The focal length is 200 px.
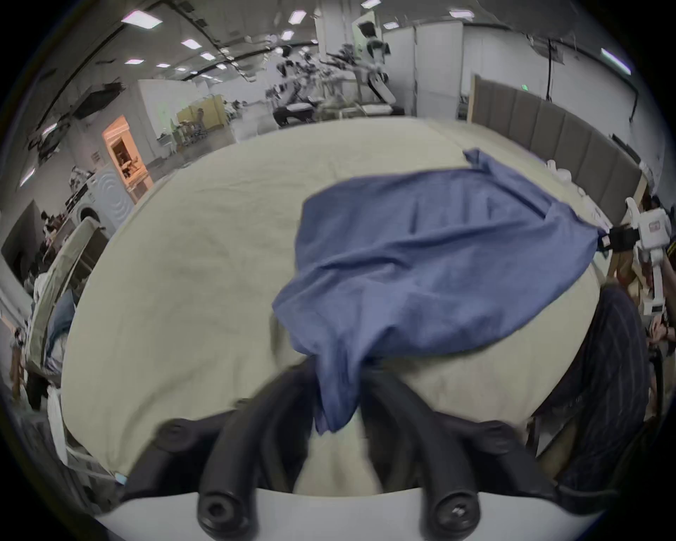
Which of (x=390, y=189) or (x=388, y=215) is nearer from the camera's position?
(x=388, y=215)

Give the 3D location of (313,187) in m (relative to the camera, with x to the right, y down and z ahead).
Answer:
(-0.047, -0.157, 0.351)

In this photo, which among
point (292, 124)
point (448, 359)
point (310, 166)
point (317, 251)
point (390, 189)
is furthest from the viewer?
point (292, 124)

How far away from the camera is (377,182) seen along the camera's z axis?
1.039 ft

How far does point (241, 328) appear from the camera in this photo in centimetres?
19.0

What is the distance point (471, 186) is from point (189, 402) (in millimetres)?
543

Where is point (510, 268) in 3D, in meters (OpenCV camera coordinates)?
(0.205, -0.004, 0.180)

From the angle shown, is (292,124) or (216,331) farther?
(292,124)

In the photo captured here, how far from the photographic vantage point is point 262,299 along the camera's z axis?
210mm

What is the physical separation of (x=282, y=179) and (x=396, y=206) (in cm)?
26.3

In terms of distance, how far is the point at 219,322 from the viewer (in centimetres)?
19.5

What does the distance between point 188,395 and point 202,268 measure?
173 millimetres

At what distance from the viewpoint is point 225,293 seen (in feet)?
0.716

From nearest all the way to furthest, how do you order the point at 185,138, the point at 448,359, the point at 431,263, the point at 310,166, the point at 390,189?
1. the point at 448,359
2. the point at 431,263
3. the point at 390,189
4. the point at 310,166
5. the point at 185,138

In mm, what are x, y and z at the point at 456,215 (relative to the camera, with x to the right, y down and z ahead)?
(162, -78, 238)

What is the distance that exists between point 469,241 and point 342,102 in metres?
1.553

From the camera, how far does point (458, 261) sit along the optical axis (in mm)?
186

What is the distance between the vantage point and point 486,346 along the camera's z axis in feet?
0.458

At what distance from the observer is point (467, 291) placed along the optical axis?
6.49 inches

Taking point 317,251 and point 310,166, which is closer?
point 317,251

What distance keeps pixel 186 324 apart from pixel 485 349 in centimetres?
32.1

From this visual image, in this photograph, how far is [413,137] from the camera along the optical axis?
1.830ft

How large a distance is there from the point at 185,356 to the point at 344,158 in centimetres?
49.1
